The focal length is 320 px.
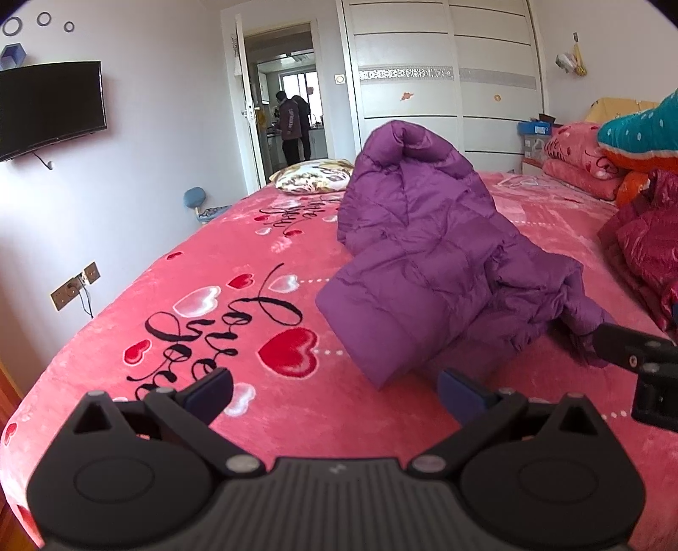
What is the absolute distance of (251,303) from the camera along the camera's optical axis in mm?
489

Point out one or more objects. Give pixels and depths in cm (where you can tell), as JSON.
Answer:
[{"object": "patterned pillow", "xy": [313, 176], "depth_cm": 104.6}, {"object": "pink bed", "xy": [211, 271], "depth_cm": 60.2}, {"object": "wall TV", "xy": [45, 106]}]

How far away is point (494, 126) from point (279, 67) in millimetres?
2343

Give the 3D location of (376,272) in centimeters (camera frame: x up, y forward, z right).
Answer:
(2.7, 31.4, 3.9)

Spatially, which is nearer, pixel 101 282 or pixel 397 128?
pixel 397 128

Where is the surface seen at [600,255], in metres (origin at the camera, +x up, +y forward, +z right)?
(0.094, 0.496, 0.555)

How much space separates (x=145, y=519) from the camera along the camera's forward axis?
0.126 feet

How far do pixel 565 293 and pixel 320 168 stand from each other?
0.967 m

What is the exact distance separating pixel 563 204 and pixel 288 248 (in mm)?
871

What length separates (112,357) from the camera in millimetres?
392

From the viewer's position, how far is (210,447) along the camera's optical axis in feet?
0.212

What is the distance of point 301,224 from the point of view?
0.775m

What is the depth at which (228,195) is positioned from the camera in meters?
2.453

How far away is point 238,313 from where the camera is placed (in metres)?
0.467

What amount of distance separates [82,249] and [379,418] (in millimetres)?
1568

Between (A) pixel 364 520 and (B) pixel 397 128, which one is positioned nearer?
(A) pixel 364 520

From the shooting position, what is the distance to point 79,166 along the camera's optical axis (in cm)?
106.2

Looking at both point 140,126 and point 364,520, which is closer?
point 364,520
